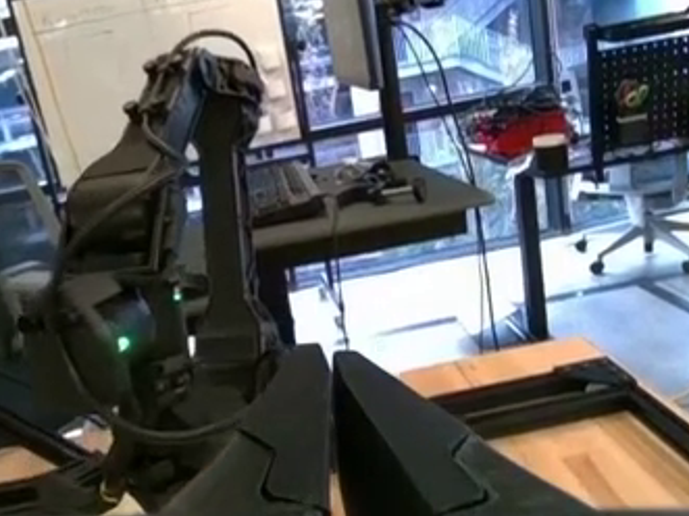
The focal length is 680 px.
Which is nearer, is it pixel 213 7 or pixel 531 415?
pixel 531 415

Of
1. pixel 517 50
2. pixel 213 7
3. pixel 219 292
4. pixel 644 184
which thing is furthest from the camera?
pixel 517 50

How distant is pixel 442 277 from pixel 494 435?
2927mm

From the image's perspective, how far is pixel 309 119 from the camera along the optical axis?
11.209ft

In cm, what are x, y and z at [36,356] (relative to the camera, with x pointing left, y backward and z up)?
(17.6, -37.0, -5.7)

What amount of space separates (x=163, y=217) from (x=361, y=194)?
2.422 ft

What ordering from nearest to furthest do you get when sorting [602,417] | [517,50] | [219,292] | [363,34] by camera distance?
[219,292]
[602,417]
[363,34]
[517,50]

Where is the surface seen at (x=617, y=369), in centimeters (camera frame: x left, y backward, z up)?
(-28.5, -74.1, -11.8)

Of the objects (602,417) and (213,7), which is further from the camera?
(213,7)

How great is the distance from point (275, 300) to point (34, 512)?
50.9cm

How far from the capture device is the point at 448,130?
333.3 centimetres

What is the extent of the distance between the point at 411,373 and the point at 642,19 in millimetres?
1700

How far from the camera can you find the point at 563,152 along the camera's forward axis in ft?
7.55

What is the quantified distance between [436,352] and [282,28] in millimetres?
1645

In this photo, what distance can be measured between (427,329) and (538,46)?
1.73m

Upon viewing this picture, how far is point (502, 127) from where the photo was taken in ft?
8.44

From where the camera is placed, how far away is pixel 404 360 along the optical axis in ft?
8.95

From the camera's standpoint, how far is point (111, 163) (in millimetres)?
466

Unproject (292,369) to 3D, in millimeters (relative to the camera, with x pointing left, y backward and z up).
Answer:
(7, -93, -15)

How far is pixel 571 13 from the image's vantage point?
11.972 ft

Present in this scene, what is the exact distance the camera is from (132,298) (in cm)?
41.1

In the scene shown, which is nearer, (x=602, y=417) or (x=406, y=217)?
(x=602, y=417)

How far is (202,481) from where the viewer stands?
0.06 meters
